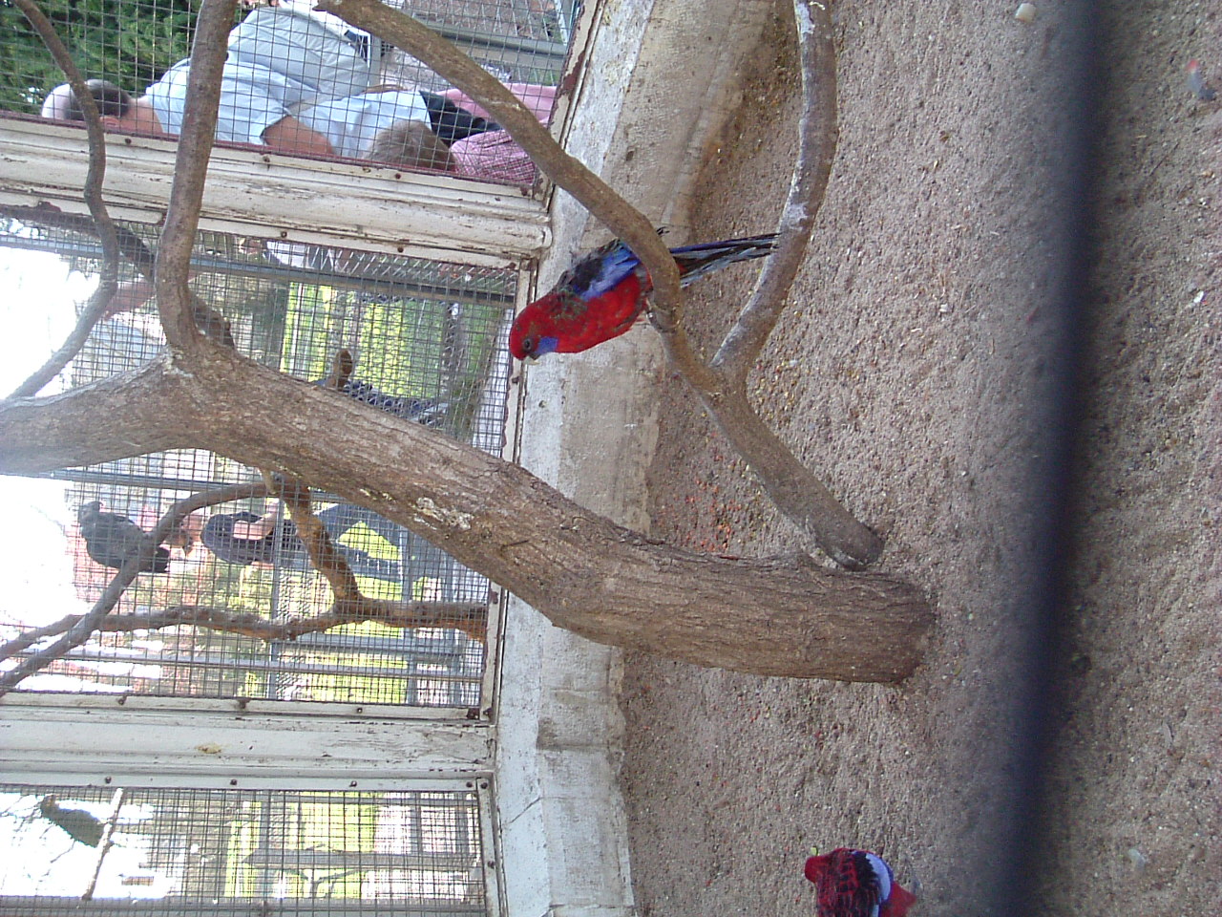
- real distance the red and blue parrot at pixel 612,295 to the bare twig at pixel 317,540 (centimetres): 69.1
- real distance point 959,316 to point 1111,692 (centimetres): 45.2
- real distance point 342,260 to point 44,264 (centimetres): 43.8
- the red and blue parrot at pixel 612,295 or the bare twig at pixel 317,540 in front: red and blue parrot
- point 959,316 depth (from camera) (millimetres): 1517
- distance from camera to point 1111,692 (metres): 1.288
